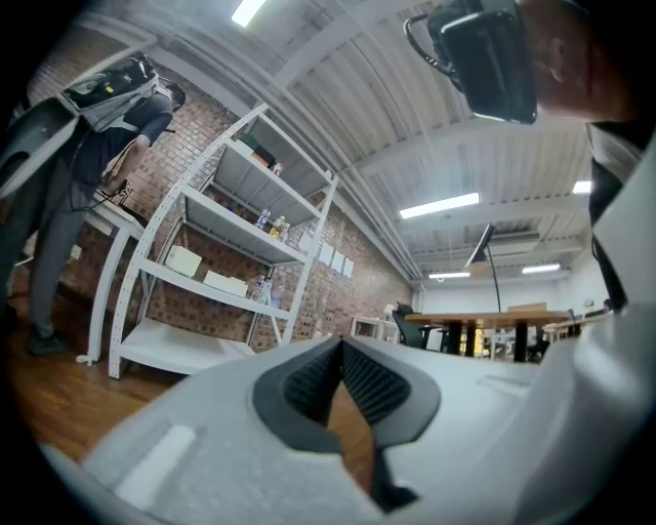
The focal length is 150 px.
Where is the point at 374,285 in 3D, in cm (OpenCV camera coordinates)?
(84.0, 49.5, 296.4)

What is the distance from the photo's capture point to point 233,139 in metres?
1.203

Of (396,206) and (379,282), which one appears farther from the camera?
(379,282)

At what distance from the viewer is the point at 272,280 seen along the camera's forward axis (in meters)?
1.492

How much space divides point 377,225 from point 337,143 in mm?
1584

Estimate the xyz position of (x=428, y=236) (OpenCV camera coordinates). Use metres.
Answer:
(2.217, -0.555, 3.183)

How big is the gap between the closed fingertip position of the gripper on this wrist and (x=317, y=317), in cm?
188.5

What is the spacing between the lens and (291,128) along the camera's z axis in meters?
1.494

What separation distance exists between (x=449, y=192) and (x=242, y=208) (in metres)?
2.993

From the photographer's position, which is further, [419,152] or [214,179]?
[419,152]

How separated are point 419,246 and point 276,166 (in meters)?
3.733

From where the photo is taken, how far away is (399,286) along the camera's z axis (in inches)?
155.10

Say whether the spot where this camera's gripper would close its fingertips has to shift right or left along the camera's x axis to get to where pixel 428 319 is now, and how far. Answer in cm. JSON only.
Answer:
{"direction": "right", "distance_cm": 41.3}

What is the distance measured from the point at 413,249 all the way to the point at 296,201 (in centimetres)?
363.2

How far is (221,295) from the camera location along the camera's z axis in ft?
2.195

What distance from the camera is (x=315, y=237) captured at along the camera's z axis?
118.5cm

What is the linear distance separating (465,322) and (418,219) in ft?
9.166

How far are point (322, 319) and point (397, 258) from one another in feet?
9.440

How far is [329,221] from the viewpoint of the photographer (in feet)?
7.140

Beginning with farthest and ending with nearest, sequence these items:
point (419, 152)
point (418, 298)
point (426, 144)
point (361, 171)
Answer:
point (418, 298) → point (361, 171) → point (419, 152) → point (426, 144)

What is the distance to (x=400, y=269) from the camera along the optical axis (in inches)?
161.40

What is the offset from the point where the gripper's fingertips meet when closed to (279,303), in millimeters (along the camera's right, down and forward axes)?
(-363, 234, 882)

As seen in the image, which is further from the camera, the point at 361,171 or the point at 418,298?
the point at 418,298

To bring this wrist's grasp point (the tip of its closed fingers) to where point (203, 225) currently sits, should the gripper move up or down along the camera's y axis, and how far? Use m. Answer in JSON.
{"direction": "up", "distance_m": 0.329}

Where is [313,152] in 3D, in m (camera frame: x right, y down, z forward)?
(-0.245, -1.406, 1.757)

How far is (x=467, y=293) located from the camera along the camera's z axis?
3.523 metres

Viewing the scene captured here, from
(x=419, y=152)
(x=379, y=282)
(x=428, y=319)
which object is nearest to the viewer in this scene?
(x=428, y=319)
